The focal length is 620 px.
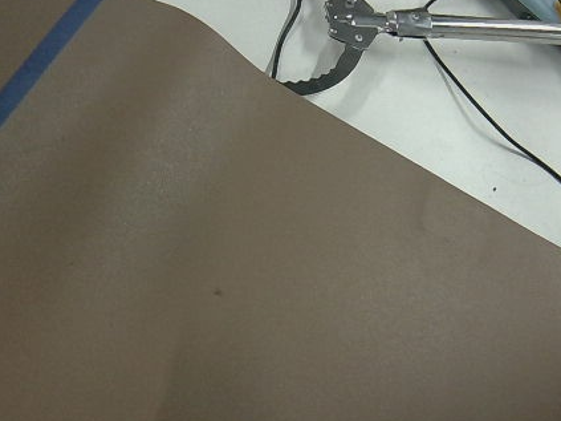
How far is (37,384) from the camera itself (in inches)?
9.27

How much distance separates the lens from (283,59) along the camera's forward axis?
0.463 meters

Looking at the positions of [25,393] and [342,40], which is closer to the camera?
[25,393]

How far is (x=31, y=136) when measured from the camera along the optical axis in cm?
26.8

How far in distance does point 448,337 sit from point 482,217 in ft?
0.241

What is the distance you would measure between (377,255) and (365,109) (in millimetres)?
196

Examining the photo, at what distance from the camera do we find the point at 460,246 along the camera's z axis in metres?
0.326

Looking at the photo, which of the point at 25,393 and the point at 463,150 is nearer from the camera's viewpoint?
the point at 25,393

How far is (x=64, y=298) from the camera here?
25.0cm

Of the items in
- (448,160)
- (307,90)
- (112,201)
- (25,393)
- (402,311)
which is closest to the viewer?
(25,393)

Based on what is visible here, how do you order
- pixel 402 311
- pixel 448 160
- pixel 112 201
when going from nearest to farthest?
pixel 112 201, pixel 402 311, pixel 448 160

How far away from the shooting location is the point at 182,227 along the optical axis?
27.7 cm

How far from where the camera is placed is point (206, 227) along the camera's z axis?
0.921 ft

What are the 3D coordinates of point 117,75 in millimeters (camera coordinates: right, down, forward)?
(-77, -64, 292)

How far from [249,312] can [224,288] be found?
15mm

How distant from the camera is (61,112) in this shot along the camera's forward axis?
0.277 metres

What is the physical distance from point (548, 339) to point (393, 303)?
92mm

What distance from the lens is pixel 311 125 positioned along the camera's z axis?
1.051 feet

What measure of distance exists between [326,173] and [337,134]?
24mm

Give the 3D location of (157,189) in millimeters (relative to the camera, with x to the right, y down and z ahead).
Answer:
(-55, -10, 279)

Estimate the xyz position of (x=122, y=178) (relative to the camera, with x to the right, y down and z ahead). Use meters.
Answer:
(-0.070, -0.014, 0.275)

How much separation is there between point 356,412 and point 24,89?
204 millimetres
